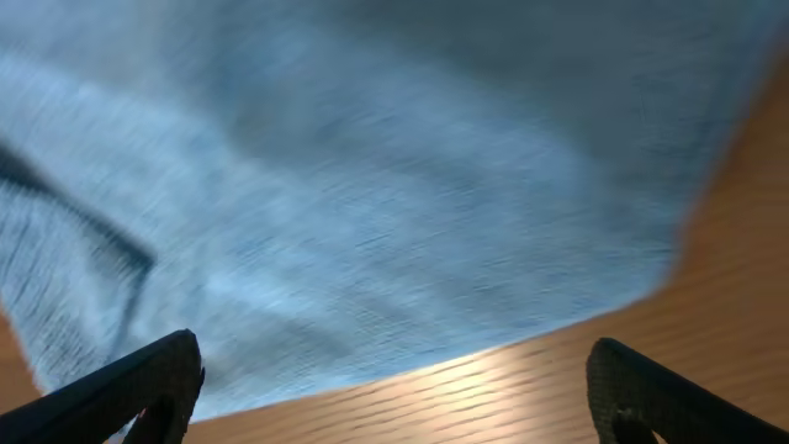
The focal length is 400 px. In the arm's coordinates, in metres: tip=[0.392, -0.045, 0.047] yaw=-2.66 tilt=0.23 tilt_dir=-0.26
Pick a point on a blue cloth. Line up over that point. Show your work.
Blue cloth: pixel (367, 185)
Going straight down, the gripper lands at: (417, 272)
Error right in the image ≈ -0.019 m
Error up in the image ≈ 0.033 m
Image right, in the arm's axes = (cos(yaw), sin(yaw)) = (cos(-2.66), sin(-2.66)) = (-0.886, -0.463)
Image up, in the arm's axes = (-sin(yaw), cos(yaw)) = (0.463, -0.886)
Move = error right · image right + error up · image up = -0.019 · (-0.886, -0.463) + 0.033 · (0.463, -0.886) = (0.032, -0.020) m
Goal = tip + move = (0.392, -0.045) + (0.032, -0.020) = (0.424, -0.065) m
Distance to move = √(0.032² + (-0.020)²) = 0.038 m
Already lined up (within 0.02 m)? 0.038 ≥ 0.02, so no
